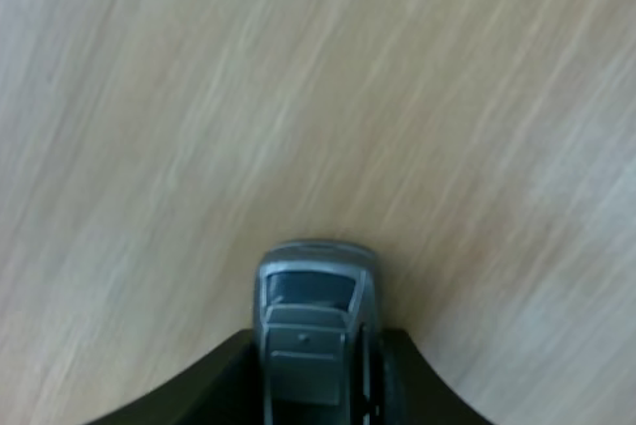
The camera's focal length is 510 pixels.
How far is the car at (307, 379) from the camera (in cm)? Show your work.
True span ≈ 2.3 cm
Edges: (263, 379), (375, 379)
Span in pixels = 375 − 263 = 112 px
Distance from the camera = focal length × true span / span in pixels = 510 × 2.3 / 112 = 10.5 cm
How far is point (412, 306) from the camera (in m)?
0.120
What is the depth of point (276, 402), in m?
0.103
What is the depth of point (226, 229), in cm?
11.8
